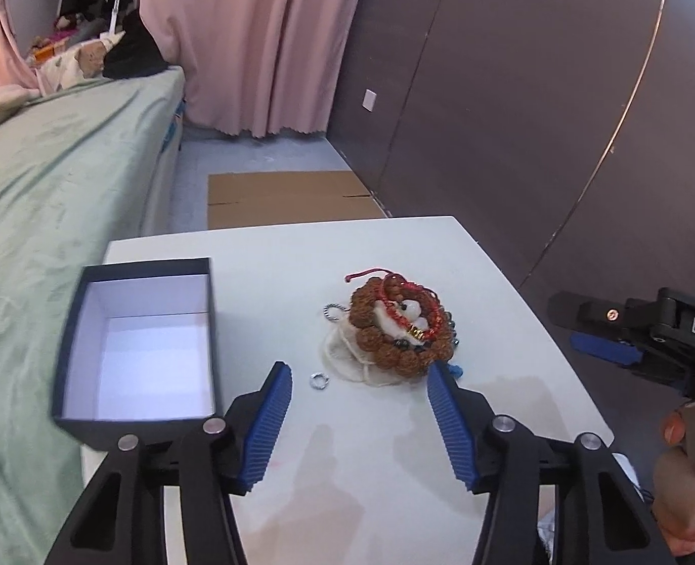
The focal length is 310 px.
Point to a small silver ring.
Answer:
[319, 380]

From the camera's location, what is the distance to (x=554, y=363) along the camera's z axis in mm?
270

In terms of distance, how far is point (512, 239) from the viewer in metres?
0.705

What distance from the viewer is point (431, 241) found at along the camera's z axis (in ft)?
1.227

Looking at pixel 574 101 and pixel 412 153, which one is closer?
pixel 574 101

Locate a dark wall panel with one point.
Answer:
(538, 116)

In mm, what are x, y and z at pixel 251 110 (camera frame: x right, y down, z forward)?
(-499, -881, 1365)

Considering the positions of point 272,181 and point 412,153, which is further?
point 272,181

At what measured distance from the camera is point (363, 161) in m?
1.354

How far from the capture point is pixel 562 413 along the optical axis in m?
0.228

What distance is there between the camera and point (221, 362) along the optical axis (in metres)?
0.212

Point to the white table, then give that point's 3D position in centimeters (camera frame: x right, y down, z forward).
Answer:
(361, 495), at (0.8, 13.6, 16.5)

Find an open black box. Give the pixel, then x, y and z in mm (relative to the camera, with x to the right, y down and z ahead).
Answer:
(138,343), at (-162, 47, 198)

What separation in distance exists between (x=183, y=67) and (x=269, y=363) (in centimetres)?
153.9

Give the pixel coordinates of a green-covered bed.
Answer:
(32, 202)

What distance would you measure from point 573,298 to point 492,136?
0.741 metres

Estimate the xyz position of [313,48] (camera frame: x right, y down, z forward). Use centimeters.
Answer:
(-18.1, -114.7, 120.6)

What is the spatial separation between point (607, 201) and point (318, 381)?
2.082 ft

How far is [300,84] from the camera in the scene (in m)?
1.346

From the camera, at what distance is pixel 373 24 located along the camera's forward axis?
3.511ft

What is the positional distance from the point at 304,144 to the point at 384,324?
160.7cm
